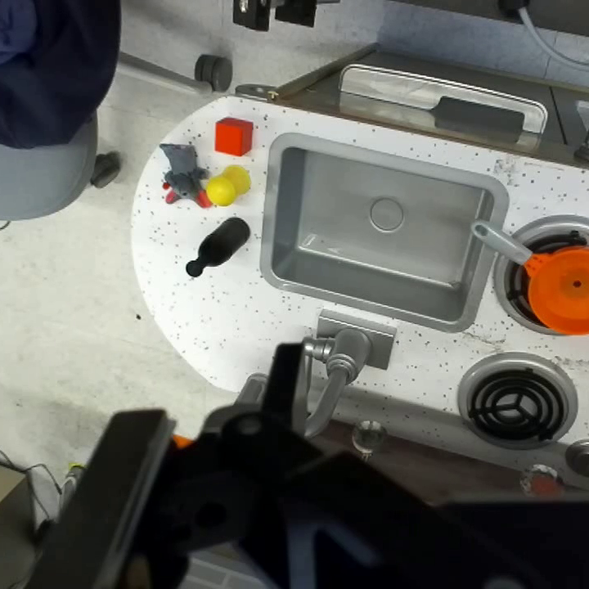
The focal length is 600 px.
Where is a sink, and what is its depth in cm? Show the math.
Position in the image: (387, 214)
Opposite edges: (265, 208), (492, 259)
Size in pixels = √((492 - 265)² + (259 - 208)²) = 233 px
Real size ≈ 25.0 cm
Depth = focal length · real size / size in pixels = 600 · 25.0 / 233 = 64.4 cm
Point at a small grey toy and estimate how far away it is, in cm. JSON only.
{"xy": [181, 174], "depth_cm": 63.1}
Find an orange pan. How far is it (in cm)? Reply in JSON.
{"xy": [577, 290], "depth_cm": 59.3}
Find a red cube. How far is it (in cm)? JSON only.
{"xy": [235, 137], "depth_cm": 59.8}
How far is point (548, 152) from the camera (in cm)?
60.0
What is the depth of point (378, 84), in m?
0.69
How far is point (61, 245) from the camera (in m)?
1.42
